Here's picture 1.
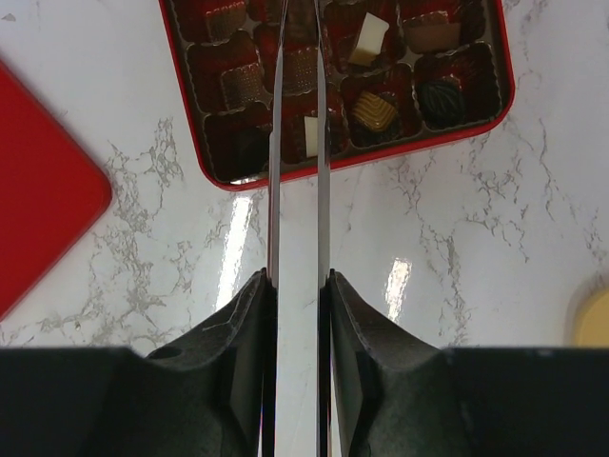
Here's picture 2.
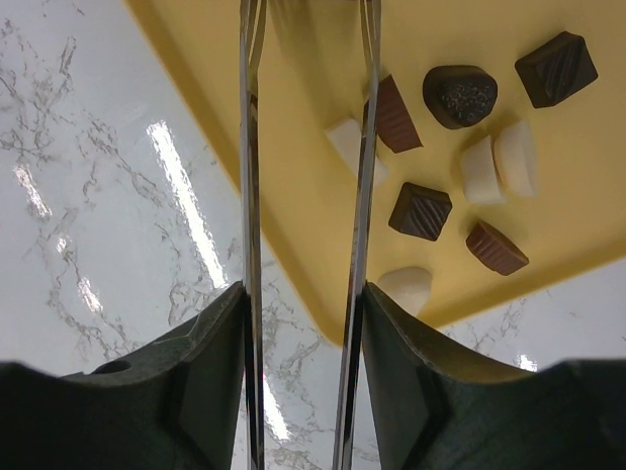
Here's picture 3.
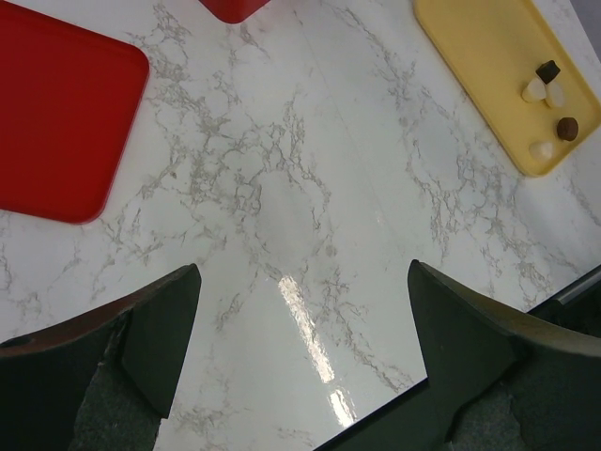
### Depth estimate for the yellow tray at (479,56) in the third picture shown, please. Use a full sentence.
From the lens, the yellow tray at (479,56) in the third picture shown is about 52.4 centimeters away.

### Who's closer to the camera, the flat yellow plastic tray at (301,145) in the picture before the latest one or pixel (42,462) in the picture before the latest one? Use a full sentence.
For the flat yellow plastic tray at (301,145) in the picture before the latest one versus pixel (42,462) in the picture before the latest one, closer to the camera is pixel (42,462) in the picture before the latest one.

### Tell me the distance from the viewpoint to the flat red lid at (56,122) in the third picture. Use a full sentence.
Relative to the camera, the flat red lid at (56,122) in the third picture sits at a depth of 33.1 centimeters.

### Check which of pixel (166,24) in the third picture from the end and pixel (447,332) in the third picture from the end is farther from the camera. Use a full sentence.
Ranking pixel (166,24) in the third picture from the end and pixel (447,332) in the third picture from the end by depth, the farther comes out as pixel (447,332) in the third picture from the end.

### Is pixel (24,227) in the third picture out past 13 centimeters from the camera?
Yep

